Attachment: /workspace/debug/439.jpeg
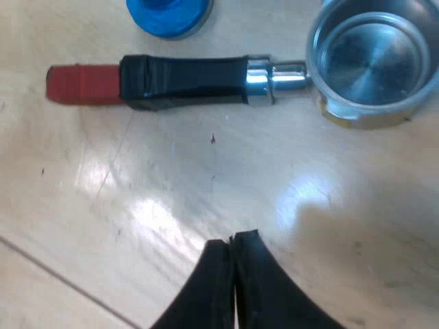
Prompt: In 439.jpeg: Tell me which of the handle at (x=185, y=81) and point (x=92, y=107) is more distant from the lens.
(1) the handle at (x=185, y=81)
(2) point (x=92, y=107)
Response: 2

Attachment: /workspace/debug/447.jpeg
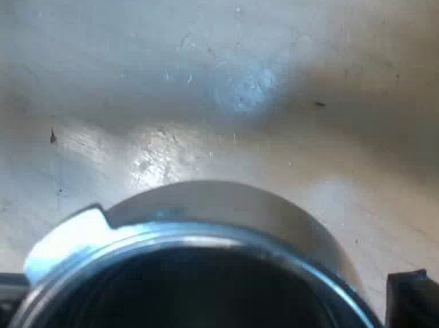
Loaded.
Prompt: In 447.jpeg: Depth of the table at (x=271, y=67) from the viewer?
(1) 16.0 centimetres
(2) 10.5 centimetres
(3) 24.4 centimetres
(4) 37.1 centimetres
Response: 3

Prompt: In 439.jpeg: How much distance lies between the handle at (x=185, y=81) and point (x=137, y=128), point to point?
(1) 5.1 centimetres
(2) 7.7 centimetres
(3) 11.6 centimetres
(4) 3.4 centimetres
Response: 1

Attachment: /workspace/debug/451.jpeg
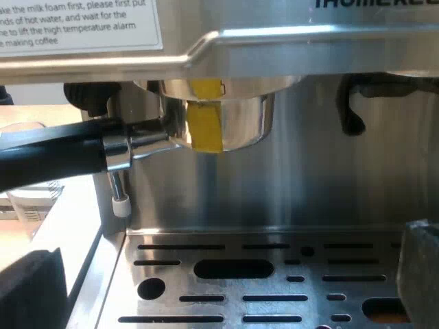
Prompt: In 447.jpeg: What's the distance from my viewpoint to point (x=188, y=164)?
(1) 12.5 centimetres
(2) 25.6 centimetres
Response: 2

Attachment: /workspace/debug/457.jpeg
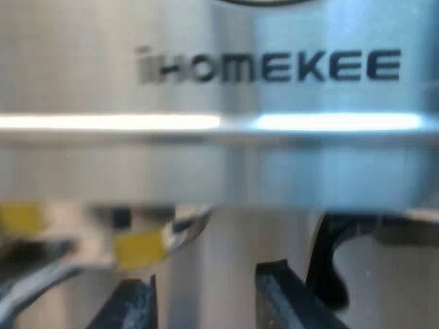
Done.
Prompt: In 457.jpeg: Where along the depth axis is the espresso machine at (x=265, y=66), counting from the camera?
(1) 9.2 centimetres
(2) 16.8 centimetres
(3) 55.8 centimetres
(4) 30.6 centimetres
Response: 1

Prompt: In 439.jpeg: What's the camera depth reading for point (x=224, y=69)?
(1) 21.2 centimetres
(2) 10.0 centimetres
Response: 1

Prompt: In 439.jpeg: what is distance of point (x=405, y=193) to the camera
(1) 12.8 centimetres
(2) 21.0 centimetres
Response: 2

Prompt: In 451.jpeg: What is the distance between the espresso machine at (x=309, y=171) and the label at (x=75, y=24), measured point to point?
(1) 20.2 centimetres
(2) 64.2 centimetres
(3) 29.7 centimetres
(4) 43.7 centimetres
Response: 1

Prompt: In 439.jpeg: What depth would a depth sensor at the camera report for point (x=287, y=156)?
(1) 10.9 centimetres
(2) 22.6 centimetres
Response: 2

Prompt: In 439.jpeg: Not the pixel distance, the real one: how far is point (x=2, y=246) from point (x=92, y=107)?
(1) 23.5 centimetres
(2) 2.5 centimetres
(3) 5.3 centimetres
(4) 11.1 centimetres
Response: 4

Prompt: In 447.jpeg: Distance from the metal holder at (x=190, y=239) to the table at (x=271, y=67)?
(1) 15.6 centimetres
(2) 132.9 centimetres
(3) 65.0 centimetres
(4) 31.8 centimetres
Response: 1

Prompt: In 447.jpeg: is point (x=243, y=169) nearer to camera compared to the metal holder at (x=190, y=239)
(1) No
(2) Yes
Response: 1

